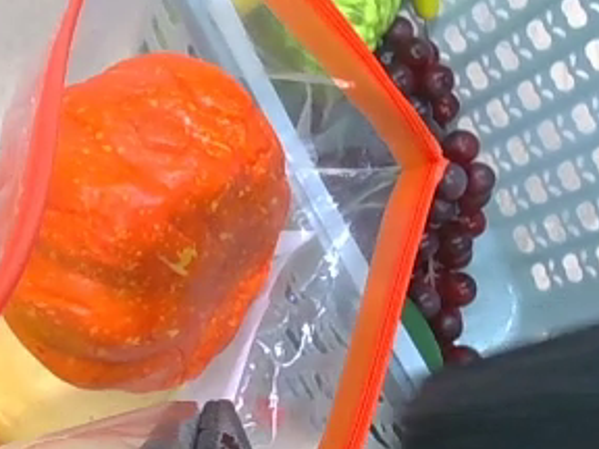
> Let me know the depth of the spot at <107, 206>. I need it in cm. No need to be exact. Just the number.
15
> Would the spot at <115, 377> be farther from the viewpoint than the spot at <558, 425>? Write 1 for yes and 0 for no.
1
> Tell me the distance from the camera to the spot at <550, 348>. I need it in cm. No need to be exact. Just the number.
7
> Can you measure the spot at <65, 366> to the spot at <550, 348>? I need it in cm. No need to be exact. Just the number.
12
